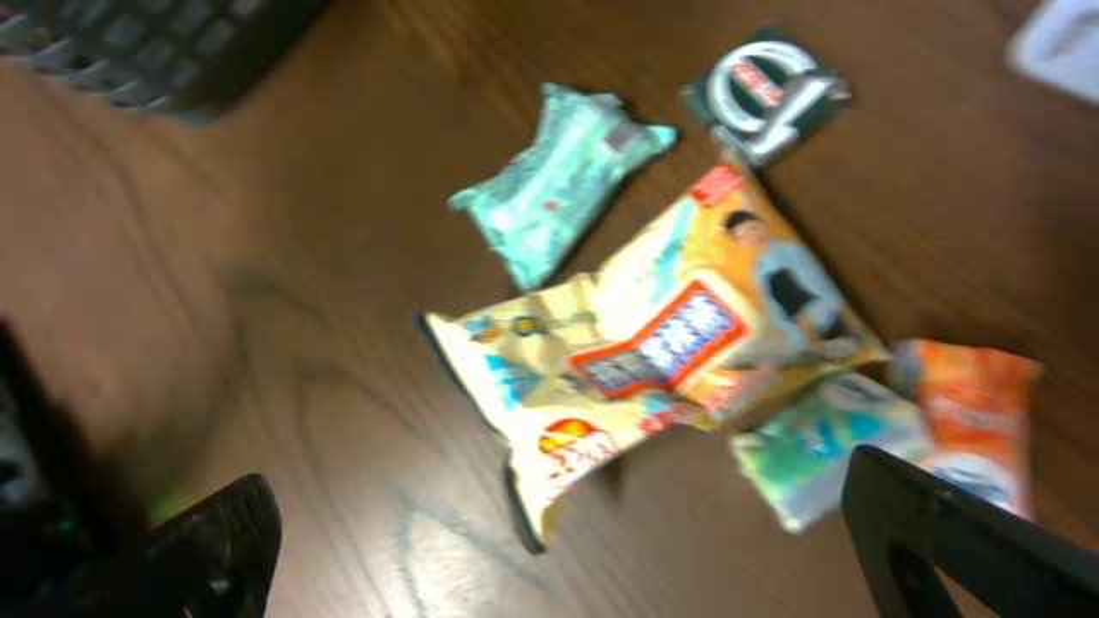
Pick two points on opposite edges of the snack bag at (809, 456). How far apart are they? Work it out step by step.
Actual span ≈ 7.2 cm
Edges: (758, 488), (903, 400)
Apparent span = √((903 − 758)² + (488 − 400)²) = 170 px
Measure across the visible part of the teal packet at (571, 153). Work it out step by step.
Actual span ≈ 11.2 cm
Edges: (490, 242), (619, 101)
Apparent span = √((619 − 490)² + (242 − 101)²) = 191 px
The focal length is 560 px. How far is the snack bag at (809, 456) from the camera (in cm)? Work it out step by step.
Distance = focal length × actual span ÷ apparent span = 560 × 7.2 ÷ 170 = 23.7 cm
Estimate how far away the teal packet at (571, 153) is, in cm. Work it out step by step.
Distance = focal length × actual span ÷ apparent span = 560 × 11.2 ÷ 191 = 32.8 cm
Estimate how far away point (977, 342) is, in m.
0.277
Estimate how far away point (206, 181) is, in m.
0.422
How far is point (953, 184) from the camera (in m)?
0.296
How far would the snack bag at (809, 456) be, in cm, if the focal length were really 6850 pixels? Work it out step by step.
Distance = focal length × actual span ÷ apparent span = 6850 × 7.2 ÷ 170 = 290.1 cm
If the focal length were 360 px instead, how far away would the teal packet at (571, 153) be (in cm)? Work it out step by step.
Distance = focal length × actual span ÷ apparent span = 360 × 11.2 ÷ 191 = 21.1 cm
